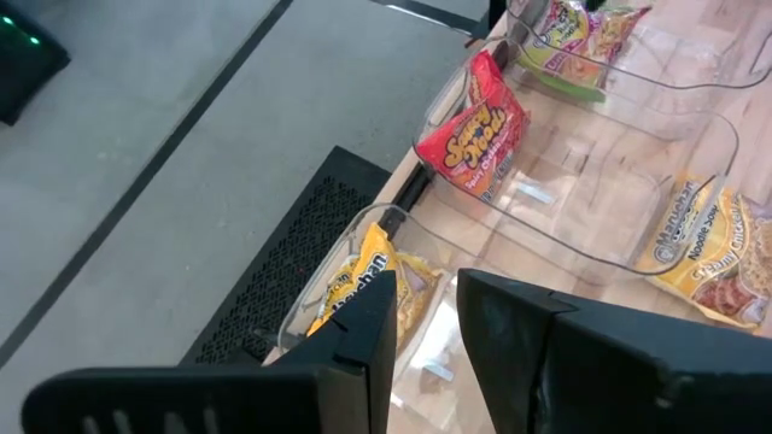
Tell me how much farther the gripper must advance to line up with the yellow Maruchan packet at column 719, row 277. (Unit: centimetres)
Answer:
22.2
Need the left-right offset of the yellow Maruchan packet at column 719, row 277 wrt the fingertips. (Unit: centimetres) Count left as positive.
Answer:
-29.4
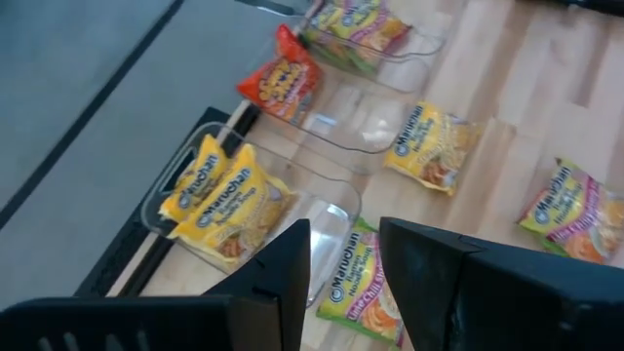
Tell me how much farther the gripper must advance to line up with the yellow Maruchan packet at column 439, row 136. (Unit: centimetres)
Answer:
37.4
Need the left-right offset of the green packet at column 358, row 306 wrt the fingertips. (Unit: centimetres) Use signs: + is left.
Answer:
-4.5
